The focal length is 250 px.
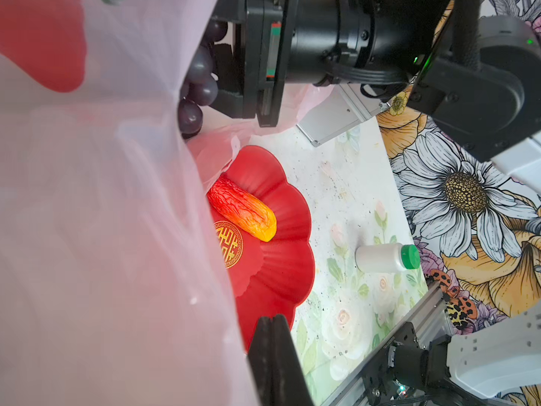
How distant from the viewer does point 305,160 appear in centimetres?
49.3

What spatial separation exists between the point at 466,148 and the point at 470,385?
0.354 m

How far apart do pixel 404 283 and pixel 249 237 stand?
447 mm

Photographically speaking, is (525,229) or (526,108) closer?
(526,108)

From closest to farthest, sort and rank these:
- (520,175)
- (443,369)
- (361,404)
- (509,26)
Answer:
1. (509,26)
2. (520,175)
3. (443,369)
4. (361,404)

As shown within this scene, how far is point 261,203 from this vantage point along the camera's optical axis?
13.56 inches

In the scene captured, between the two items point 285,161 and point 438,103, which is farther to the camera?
point 285,161

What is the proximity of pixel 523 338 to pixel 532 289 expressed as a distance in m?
0.436

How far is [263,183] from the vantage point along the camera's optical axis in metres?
0.381

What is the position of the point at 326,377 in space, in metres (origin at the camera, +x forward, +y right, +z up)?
(0.417, 0.089, -0.257)

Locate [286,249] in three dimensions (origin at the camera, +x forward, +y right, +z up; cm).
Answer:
(38.8, 2.3, -6.4)

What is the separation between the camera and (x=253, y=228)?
13.39 inches

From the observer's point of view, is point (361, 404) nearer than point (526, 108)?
No

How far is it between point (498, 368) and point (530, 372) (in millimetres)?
31

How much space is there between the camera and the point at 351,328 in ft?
1.550

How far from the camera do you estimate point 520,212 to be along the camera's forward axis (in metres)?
0.573

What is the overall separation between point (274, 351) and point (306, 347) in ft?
1.249

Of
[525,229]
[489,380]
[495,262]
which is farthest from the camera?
[495,262]

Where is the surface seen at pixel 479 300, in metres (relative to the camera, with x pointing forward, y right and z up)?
(0.664, 0.539, -0.234)

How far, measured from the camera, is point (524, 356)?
27.8 centimetres

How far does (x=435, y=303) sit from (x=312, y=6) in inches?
30.02

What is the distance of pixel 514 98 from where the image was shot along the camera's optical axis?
129mm

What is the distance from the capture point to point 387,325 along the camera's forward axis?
540 mm
